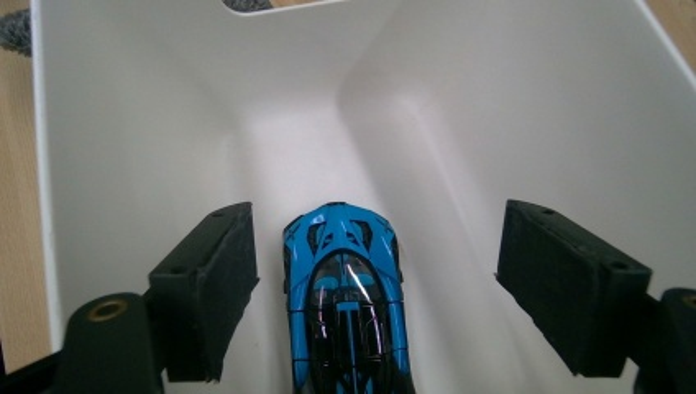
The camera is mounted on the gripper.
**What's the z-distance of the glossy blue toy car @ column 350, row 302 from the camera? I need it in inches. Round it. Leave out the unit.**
7

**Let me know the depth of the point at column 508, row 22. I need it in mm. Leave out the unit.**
201

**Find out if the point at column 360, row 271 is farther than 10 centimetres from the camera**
Yes.

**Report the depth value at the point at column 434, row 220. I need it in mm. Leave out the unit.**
245

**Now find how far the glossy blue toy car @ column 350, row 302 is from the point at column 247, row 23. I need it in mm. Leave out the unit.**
163

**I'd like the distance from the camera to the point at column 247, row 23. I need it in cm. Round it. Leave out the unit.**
20

